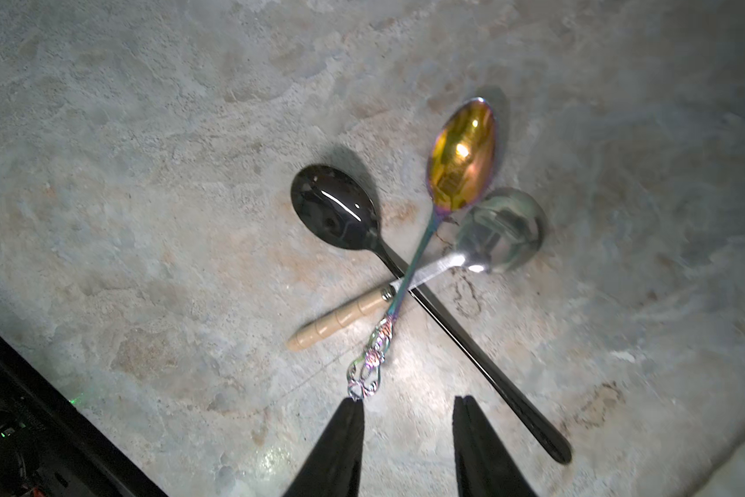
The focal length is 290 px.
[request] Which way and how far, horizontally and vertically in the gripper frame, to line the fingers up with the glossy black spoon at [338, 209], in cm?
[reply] It's 3.5 centimeters to the left and 3.1 centimeters up in the gripper's frame.
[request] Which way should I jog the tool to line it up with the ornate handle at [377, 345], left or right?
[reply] Looks like left.
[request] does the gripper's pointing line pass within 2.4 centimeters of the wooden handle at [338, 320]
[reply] Nope
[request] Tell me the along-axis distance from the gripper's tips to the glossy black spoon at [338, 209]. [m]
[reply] 0.091 meters forward.
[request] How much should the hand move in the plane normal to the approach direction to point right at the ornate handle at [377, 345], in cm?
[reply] In the gripper frame, pointing the fingers straight at the ornate handle at [377, 345] calls for a shift of 1.5 centimeters to the left and 4.5 centimeters down.
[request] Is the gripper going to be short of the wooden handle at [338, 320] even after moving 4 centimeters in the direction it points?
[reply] Yep
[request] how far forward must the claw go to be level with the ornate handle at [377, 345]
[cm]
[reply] Looks like 7.4 centimeters.
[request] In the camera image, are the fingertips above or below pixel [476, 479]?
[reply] The fingertips appear above pixel [476, 479] in the camera image.
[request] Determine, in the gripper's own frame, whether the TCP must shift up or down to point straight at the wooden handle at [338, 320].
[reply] To aim directly at the wooden handle at [338, 320], the end effector must shift, in its own frame, down.
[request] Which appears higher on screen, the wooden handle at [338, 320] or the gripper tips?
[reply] The wooden handle at [338, 320] is higher in the frame.
